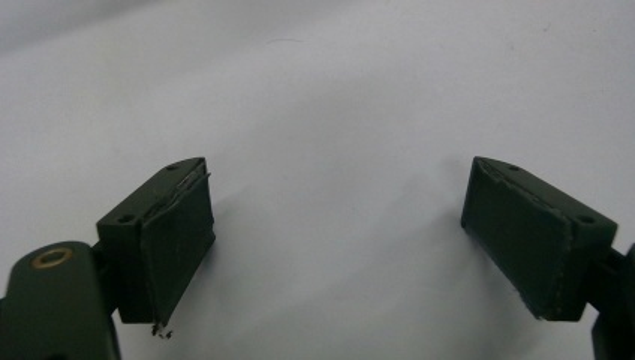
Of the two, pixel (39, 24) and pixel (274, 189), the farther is pixel (39, 24).
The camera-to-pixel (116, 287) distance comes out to 6.4 cm.
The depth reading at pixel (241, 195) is 11.4 cm.
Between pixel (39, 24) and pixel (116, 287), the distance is 15.9 cm.
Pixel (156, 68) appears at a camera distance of 14.0 cm.
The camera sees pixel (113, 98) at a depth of 13.3 cm.
